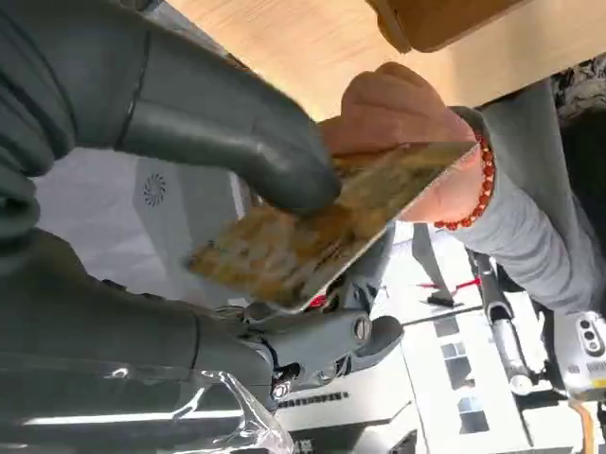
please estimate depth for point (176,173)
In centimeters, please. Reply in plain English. 106.6cm.
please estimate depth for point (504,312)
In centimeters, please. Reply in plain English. 165.0cm.
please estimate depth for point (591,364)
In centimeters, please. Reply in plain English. 140.9cm.
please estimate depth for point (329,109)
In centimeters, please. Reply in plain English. 44.6cm.
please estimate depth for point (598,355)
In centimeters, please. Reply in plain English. 139.6cm.
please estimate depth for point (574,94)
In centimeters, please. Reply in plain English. 71.2cm.
